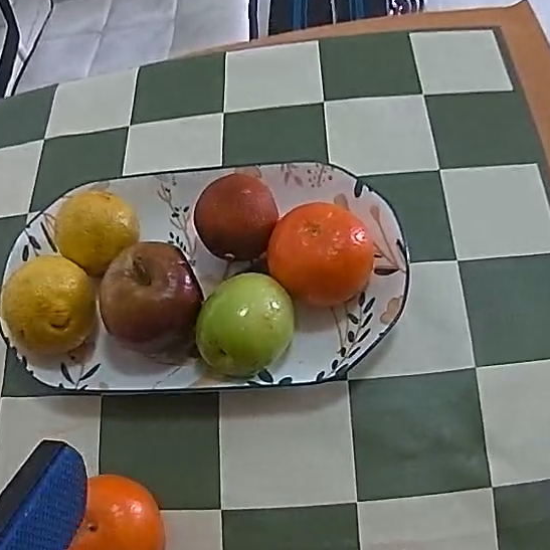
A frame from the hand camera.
Width-wise, the bruised brown apple at [149, 294] comes in at 6.0 cm.
The width across the green apple at [243, 325] works out to 5.9 cm.
In this image, the depth of the green apple at [243, 325] is roughly 32.8 cm.
